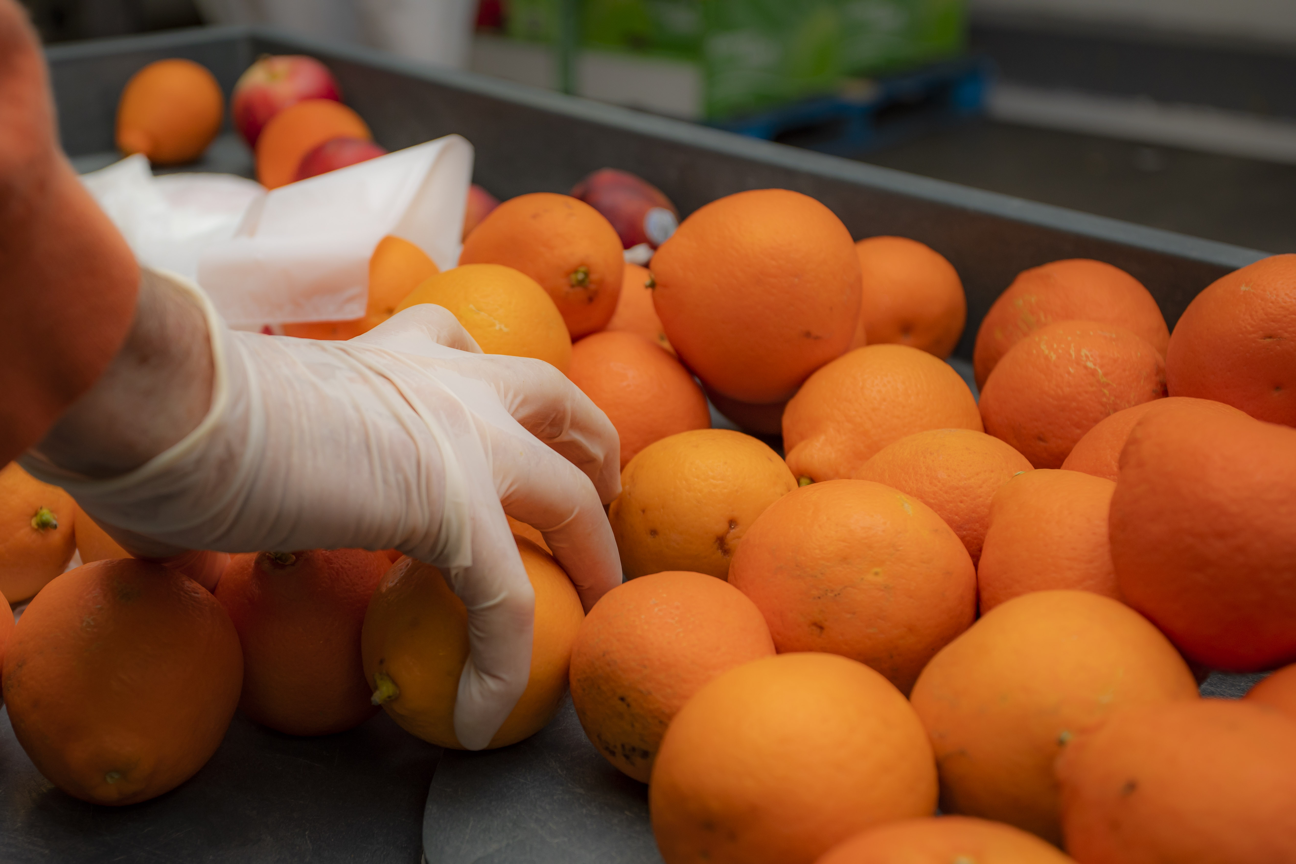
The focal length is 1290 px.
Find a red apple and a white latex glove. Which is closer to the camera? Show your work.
Red apple: pixel (630, 206), depth ≈ 74.0 cm
White latex glove: pixel (385, 474), depth ≈ 38.6 cm
Depths: 38.6 < 74.0
Answer: white latex glove
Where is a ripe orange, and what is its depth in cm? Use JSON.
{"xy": [1036, 698], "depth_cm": 34.5}
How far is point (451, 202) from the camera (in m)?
0.75
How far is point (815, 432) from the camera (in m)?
0.52
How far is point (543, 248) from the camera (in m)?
0.57
